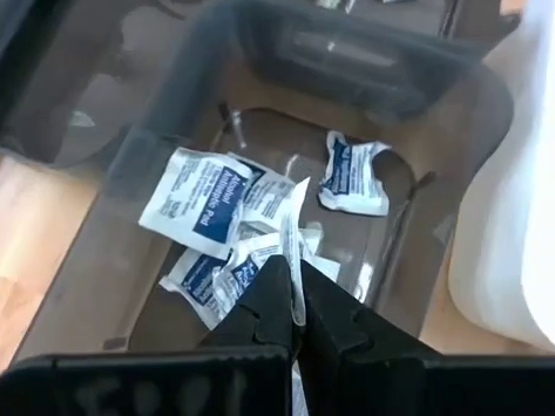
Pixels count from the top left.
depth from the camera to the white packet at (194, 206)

Depth: 0.186 metres.

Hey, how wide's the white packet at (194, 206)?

Looks like 0.043 metres.

